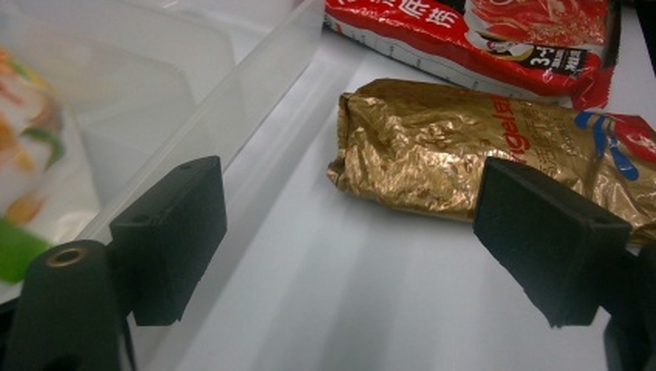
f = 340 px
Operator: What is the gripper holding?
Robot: Nothing
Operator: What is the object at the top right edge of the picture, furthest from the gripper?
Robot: It is a shiny red food packet with white writing on it.
Operator: Estimate how far from the lens the spot at (317, 149) is.
Robot: Around 18.8 centimetres
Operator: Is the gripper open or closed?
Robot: Open
